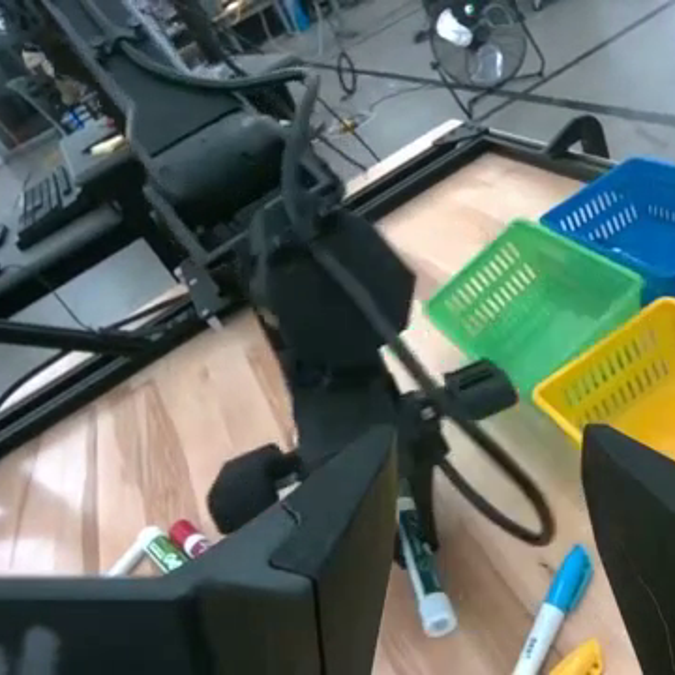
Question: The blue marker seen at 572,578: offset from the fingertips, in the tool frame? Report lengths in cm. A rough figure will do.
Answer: right: 7 centimetres; down: 18 centimetres; forward: 16 centimetres

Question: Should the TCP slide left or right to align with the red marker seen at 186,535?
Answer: left

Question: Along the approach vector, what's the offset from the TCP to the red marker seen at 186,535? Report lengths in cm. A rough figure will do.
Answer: 28 centimetres

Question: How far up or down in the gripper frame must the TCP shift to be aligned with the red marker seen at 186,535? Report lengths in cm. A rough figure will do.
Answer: down: 24 centimetres

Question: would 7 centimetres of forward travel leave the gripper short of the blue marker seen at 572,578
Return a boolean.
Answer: true

